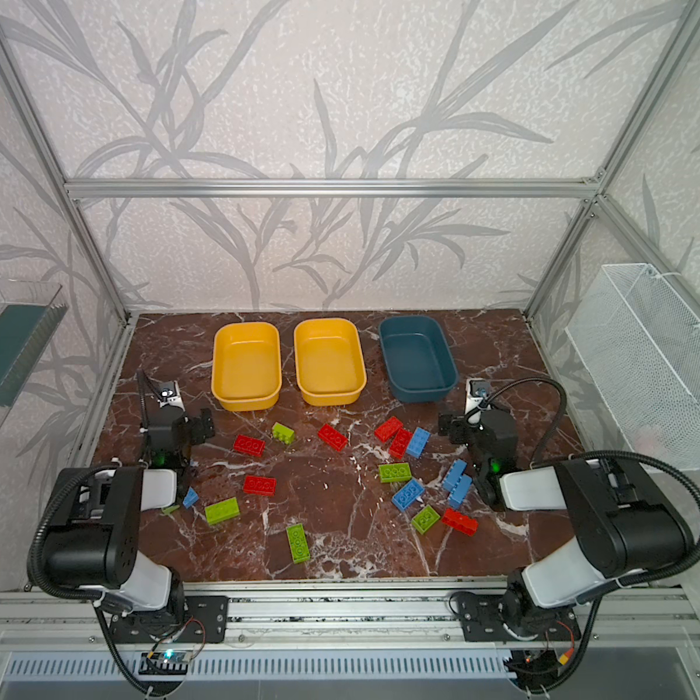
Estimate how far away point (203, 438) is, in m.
0.881
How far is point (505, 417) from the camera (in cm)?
74.8
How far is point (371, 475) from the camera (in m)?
0.924
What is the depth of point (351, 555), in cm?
82.1
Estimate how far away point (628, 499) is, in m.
0.522
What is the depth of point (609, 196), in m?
0.957
